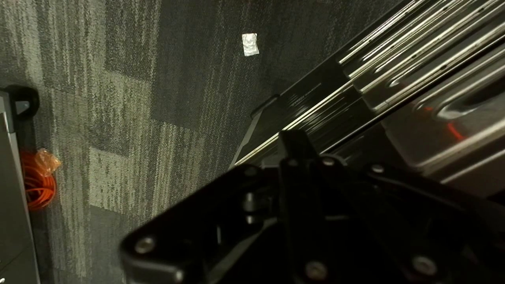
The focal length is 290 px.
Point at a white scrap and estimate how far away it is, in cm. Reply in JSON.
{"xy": [251, 50], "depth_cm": 89.8}
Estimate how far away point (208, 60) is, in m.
0.93
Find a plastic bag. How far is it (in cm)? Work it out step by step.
Pixel: (48, 162)
Edges: (36, 153), (54, 170)
Size in the image = √((54 − 36)² + (170 − 153)²) = 25 px
Real size ≈ 9.9 cm
Distance = focal length × real size ÷ size in the image = 290 × 9.9 ÷ 25 = 114.8 cm
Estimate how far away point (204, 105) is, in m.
0.99
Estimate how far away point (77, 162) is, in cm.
119.4
